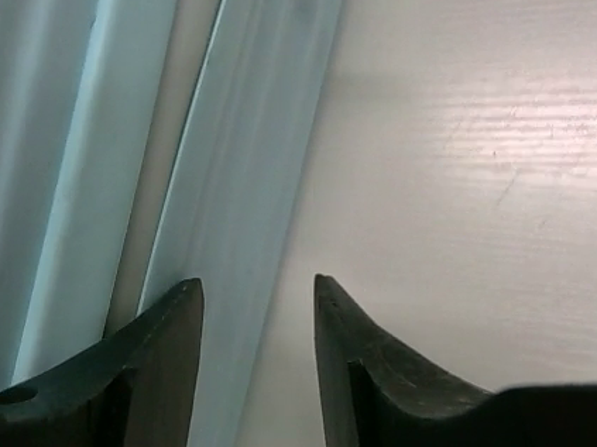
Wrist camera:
(1) Camera distance of pixel (562, 275)?
(A) 8.4 inches
(B) 4.2 inches
Solution: A
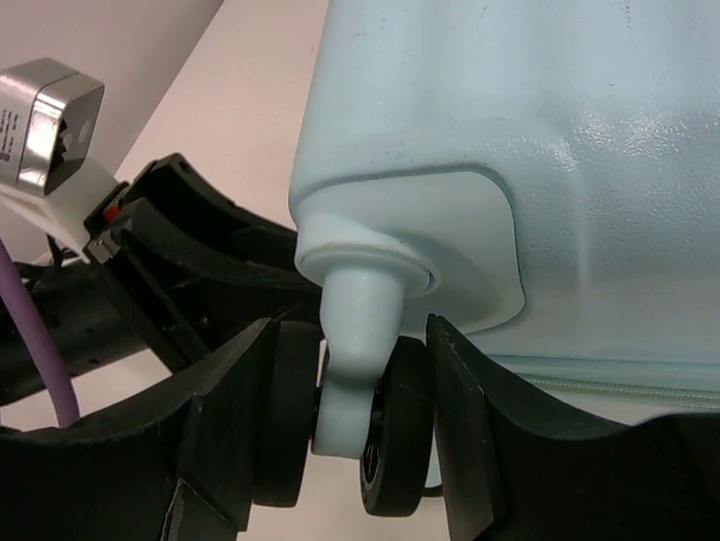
(2) Camera distance of pixel (532, 146)?
(A) 7.2 inches
(B) 3.9 inches
(C) 13.4 inches
(D) 2.1 inches
Solution: B
